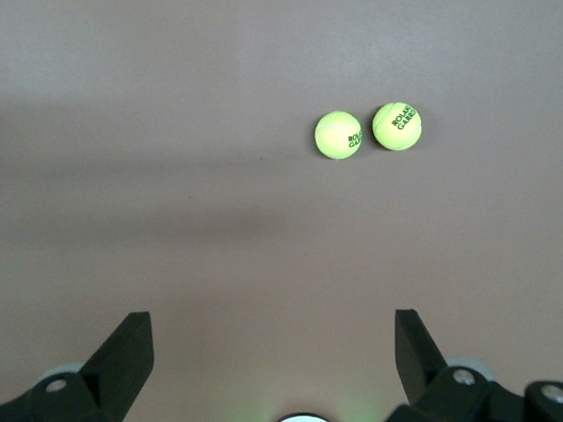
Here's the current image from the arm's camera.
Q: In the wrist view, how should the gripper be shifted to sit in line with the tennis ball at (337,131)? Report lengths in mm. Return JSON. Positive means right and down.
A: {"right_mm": 65, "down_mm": -62}
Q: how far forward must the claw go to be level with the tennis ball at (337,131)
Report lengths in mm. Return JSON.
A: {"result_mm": 418}
